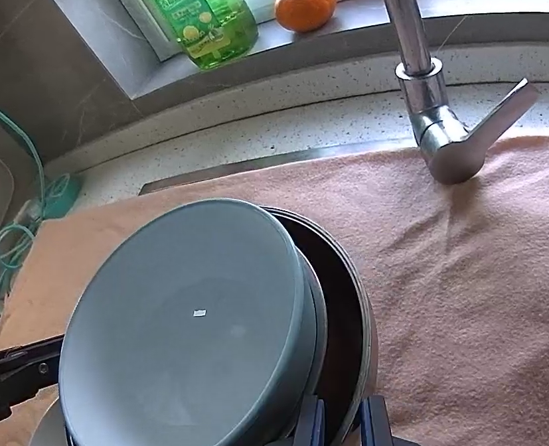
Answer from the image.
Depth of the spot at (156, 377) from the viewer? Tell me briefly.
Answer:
145 mm, roughly.
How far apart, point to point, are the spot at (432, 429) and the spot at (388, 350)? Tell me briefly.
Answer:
Best guess: 57 mm.
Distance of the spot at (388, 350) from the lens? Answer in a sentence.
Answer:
The depth is 232 mm.
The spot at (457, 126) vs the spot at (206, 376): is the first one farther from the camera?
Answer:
Yep.
